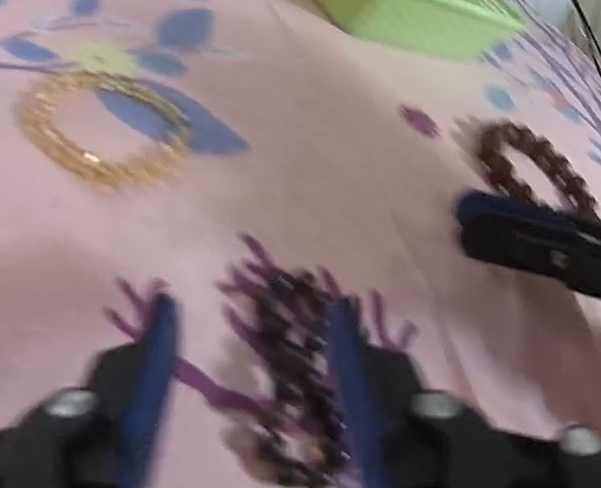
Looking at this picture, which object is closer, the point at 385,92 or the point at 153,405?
the point at 153,405

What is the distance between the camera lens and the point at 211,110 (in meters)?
0.212

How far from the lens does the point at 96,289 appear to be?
0.145m

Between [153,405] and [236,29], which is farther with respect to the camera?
[236,29]

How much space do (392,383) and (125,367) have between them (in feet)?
0.162

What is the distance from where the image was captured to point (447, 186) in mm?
247

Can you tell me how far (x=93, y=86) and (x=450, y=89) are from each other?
23.1 cm

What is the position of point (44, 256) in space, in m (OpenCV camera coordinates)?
(-0.081, 0.005, 0.144)

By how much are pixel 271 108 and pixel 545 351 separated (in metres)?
0.175

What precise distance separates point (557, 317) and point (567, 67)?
396 millimetres

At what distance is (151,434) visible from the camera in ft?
0.261

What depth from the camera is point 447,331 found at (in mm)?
193

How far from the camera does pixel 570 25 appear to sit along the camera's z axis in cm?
66.8

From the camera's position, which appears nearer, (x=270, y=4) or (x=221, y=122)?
(x=221, y=122)

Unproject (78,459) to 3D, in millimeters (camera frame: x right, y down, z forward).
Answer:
(-34, 35, 68)

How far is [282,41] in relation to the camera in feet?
0.886

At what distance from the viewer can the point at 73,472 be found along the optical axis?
65 mm

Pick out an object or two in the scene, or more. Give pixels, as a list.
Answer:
- dark purple bracelet (298,377)
- gold bracelet (104,129)
